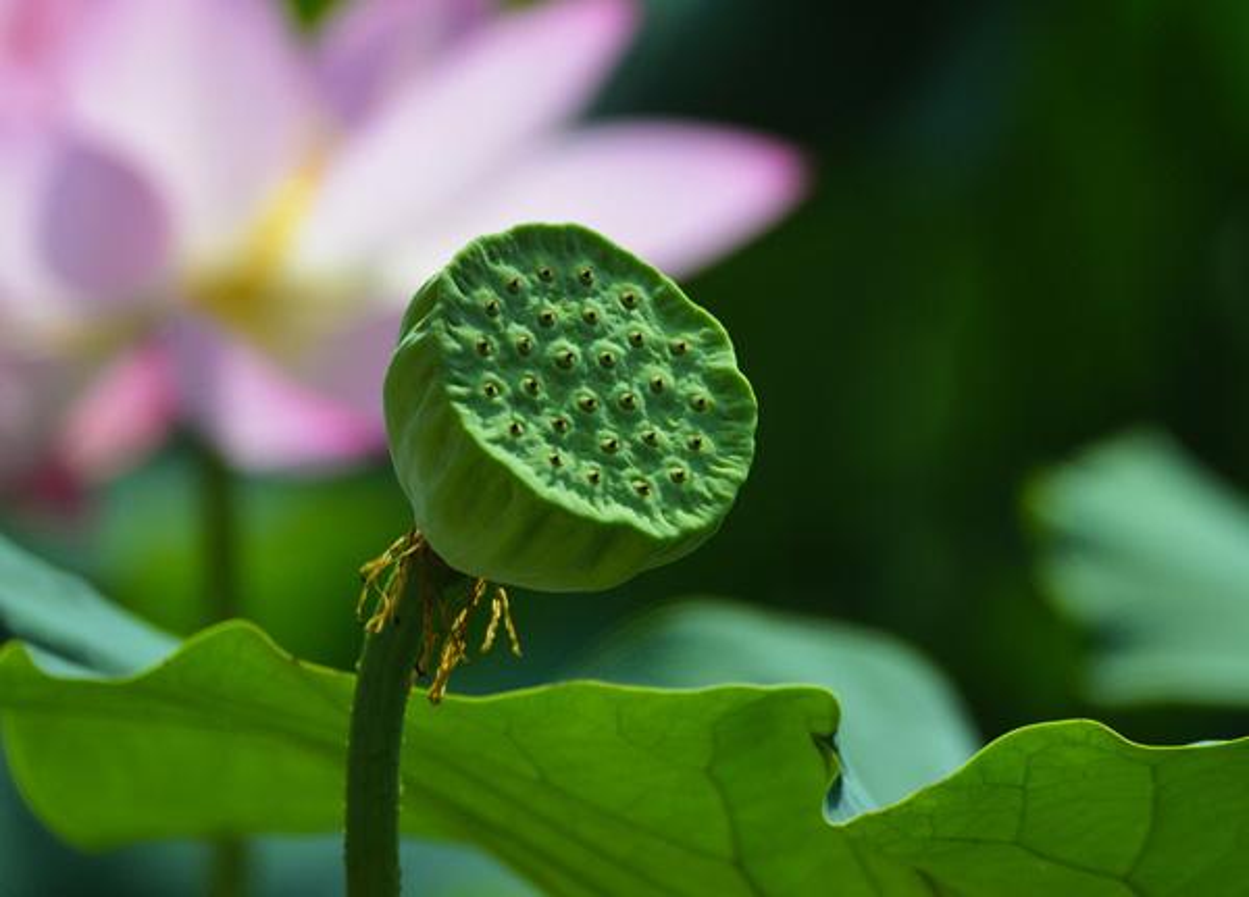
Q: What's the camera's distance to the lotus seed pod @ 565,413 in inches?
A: Roughly 26.8 inches
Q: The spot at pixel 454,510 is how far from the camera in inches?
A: Roughly 26.5 inches
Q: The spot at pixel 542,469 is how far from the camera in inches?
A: Roughly 26.5 inches
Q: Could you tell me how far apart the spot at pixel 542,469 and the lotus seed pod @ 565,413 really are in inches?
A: Roughly 0.6 inches
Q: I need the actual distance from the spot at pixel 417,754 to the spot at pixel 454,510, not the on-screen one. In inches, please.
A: Roughly 4.3 inches
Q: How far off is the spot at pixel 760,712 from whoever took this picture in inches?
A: Roughly 29.3 inches
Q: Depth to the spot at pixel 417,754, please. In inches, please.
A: Roughly 30.3 inches
